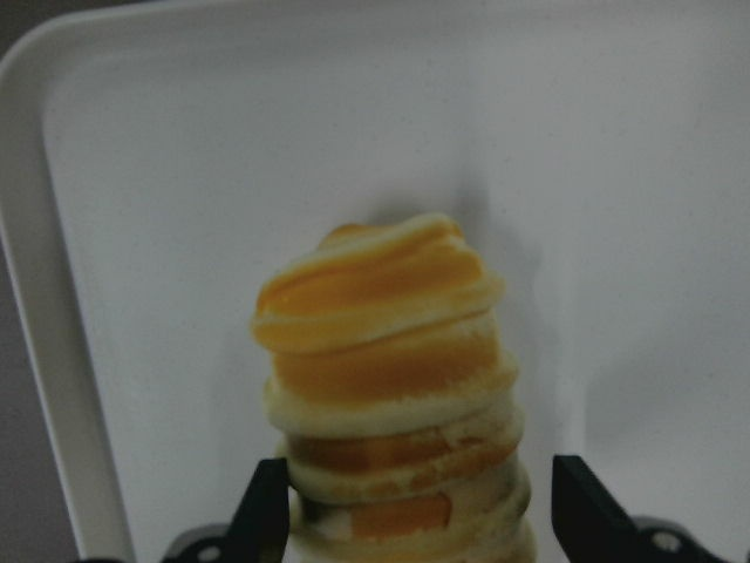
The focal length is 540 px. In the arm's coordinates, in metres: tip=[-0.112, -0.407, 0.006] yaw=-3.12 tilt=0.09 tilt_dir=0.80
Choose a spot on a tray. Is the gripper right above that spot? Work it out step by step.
Tray: pixel (185, 141)
Spot straight below the gripper: (418, 481)
Gap right in the picture ≈ -0.065 m
Gap up in the picture ≈ 0.099 m
Picture right, in the arm's axes = (cos(yaw), sin(yaw)) = (cos(-3.12), sin(-3.12)) = (-1.000, -0.022)
Picture up, in the arm's axes = (-sin(yaw), cos(yaw)) = (0.022, -1.000)
Move = gap right · picture right + gap up · picture up = -0.065 · (-1.000, -0.022) + 0.099 · (0.022, -1.000) = (0.067, -0.098) m
Goal = tip + move = (-0.112, -0.407) + (0.067, -0.098) = (-0.045, -0.505) m
Length of the move = √(0.067² + (-0.098)²) = 0.119 m
Lined up (within 0.02 m)? 0.119 ≥ 0.02, so no
